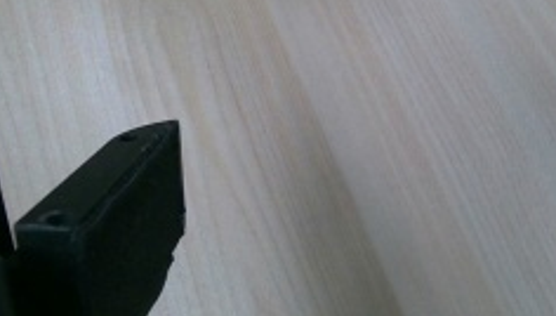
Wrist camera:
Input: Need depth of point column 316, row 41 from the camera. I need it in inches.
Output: 7
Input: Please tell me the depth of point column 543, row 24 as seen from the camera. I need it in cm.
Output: 17
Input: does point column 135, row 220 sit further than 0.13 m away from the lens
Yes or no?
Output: no
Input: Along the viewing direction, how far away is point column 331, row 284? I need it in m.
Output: 0.17
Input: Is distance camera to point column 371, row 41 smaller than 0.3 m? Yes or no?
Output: yes
